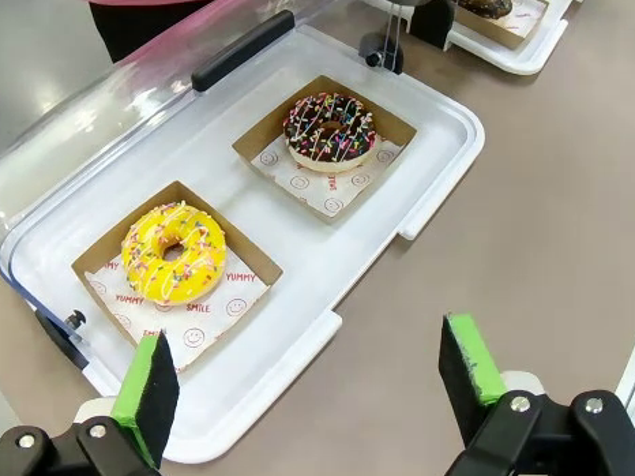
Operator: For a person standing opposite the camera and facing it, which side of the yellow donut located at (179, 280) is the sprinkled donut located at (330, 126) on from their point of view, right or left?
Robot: left
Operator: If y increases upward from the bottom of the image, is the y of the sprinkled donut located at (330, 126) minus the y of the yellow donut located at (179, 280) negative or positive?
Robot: positive
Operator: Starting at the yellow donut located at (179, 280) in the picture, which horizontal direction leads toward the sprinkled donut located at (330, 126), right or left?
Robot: right
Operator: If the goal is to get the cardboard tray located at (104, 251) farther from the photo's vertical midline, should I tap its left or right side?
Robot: right
